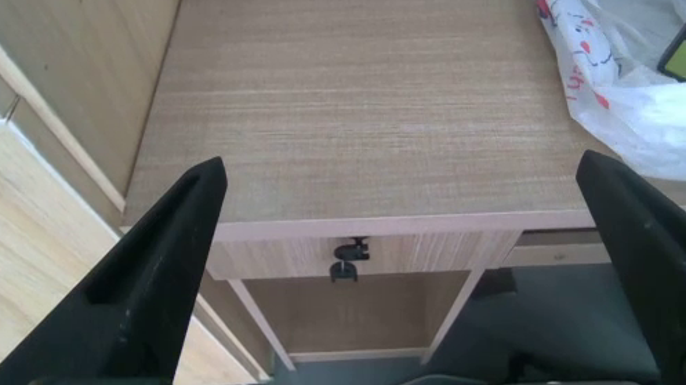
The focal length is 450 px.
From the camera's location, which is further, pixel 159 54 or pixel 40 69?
pixel 159 54

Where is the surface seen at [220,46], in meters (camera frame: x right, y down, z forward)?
(-0.113, -0.136, 0.426)

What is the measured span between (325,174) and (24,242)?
0.760 feet

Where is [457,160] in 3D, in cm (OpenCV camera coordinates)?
(9.1, -2.4, 35.4)

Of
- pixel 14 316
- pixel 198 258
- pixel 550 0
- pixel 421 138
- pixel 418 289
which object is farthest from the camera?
pixel 418 289

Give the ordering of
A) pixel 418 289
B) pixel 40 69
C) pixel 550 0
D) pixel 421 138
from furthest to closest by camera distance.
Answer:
pixel 418 289 → pixel 550 0 → pixel 421 138 → pixel 40 69

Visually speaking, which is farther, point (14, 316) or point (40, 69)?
point (14, 316)

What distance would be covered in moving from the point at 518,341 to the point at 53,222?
0.904 metres

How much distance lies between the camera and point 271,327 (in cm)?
66.6

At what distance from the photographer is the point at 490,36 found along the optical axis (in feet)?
1.425

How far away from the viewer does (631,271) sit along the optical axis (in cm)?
10.2

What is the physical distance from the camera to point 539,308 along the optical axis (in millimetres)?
991

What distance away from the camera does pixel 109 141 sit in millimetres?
325

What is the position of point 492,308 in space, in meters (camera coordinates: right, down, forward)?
(0.333, 0.258, 0.993)

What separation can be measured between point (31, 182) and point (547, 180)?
356mm

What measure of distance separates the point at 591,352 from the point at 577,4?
814 millimetres

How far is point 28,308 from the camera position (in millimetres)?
461

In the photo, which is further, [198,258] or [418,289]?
[418,289]

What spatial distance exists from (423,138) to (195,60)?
220mm

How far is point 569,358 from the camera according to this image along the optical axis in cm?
93.3

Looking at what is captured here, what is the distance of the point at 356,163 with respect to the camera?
353mm

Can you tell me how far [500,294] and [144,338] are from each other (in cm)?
102.5

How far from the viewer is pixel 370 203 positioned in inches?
13.13
